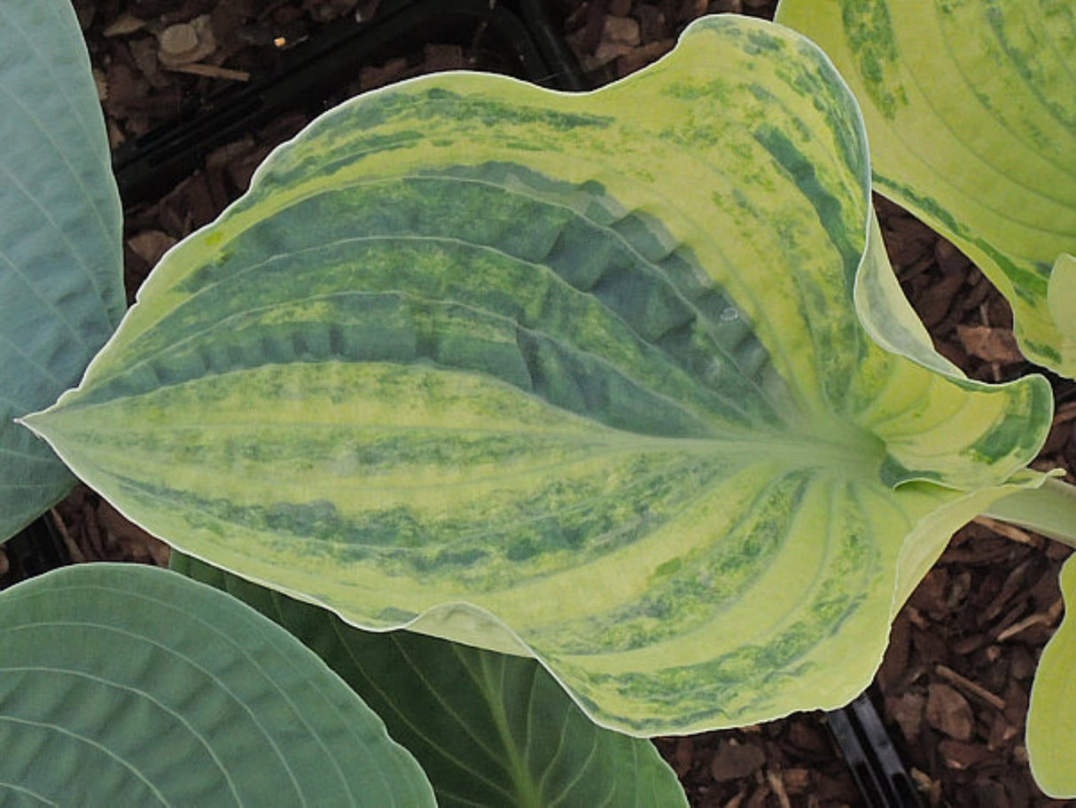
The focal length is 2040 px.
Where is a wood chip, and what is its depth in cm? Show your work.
Position in the image: (970, 686)
Endpoints: (934, 666), (1004, 707)
Size in pixels = √((1004 - 934)² + (707 - 666)²) = 81 px
Actual size ≈ 1.8 cm
Depth = focal length · actual size / size in pixels = 2040 · 1.8 / 81 = 45.3 cm
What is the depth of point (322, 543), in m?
0.30
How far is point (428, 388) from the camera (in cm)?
30.4
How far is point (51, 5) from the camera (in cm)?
32.4
